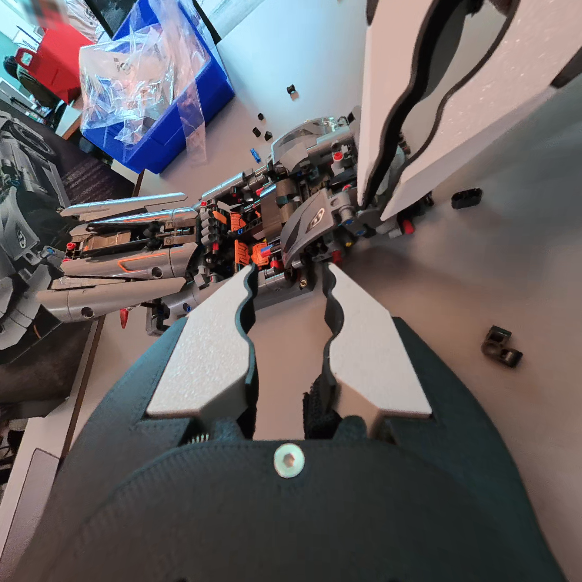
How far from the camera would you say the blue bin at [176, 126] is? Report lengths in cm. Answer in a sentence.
The camera sees the blue bin at [176, 126] at a depth of 35.7 cm.

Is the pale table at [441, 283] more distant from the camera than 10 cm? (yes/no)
Yes.

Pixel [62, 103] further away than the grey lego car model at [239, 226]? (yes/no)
Yes.

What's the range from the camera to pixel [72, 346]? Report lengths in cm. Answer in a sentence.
Seen from the camera, pixel [72, 346] lies at a depth of 36.4 cm.

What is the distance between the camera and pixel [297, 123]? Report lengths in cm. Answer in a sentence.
Along the camera's viewing axis, pixel [297, 123] is 26.7 cm out.

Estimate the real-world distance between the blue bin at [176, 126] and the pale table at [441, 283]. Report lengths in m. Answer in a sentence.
The straight-line distance between the blue bin at [176, 126] and the pale table at [441, 283] is 0.408 m.

